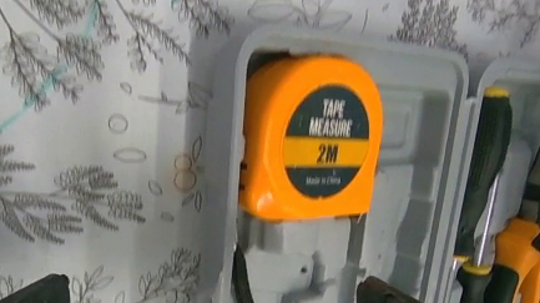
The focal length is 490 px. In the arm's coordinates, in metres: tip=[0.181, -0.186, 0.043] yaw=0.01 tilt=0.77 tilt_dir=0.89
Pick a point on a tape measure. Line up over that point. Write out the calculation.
Tape measure: at (312, 106)
Spot straight below the gripper: (160, 250)
Error right in the picture ~ 0.045 m
Error up in the picture ~ 0.052 m
Picture right, in the arm's axes = (cos(yaw), sin(yaw)) = (cos(0.01), sin(0.01)) = (1.000, 0.010)
Picture up, in the arm's axes = (-sin(yaw), cos(yaw)) = (-0.010, 1.000)
Move = error right * picture right + error up * picture up = 0.045 * (1.000, 0.010) + 0.052 * (-0.010, 1.000) = (0.044, 0.052) m
Target = tip + move = (0.181, -0.186) + (0.044, 0.052) = (0.225, -0.134) m
Distance to move = sqrt(0.044**2 + 0.052**2) = 0.068 m
Lined up before the move (within 0.02 m)? 0.068 >= 0.02, so no
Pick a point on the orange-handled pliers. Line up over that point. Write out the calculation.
Orange-handled pliers: at (520, 264)
Spot straight below the gripper: (160, 250)
Error right in the picture ~ 0.204 m
Error up in the picture ~ -0.039 m
Picture right, in the arm's axes = (cos(yaw), sin(yaw)) = (cos(0.01), sin(0.01)) = (1.000, 0.010)
Picture up, in the arm's axes = (-sin(yaw), cos(yaw)) = (-0.010, 1.000)
Move = error right * picture right + error up * picture up = 0.204 * (1.000, 0.010) + (-0.039) * (-0.010, 1.000) = (0.204, -0.037) m
Target = tip + move = (0.181, -0.186) + (0.204, -0.037) = (0.385, -0.223) m
Distance to move = sqrt(0.204**2 + (-0.037)**2) = 0.207 m
Lined up before the move (within 0.02 m)? 0.207 >= 0.02, so no
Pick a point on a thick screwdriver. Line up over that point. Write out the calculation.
Thick screwdriver: at (491, 140)
Spot straight below the gripper: (160, 250)
Error right in the picture ~ 0.154 m
Error up in the picture ~ 0.033 m
Picture right, in the arm's axes = (cos(yaw), sin(yaw)) = (cos(0.01), sin(0.01)) = (1.000, 0.010)
Picture up, in the arm's axes = (-sin(yaw), cos(yaw)) = (-0.010, 1.000)
Move = error right * picture right + error up * picture up = 0.154 * (1.000, 0.010) + 0.033 * (-0.010, 1.000) = (0.154, 0.035) m
Target = tip + move = (0.181, -0.186) + (0.154, 0.035) = (0.335, -0.151) m
Distance to move = sqrt(0.154**2 + 0.035**2) = 0.158 m
Lined up before the move (within 0.02 m)? 0.158 >= 0.02, so no
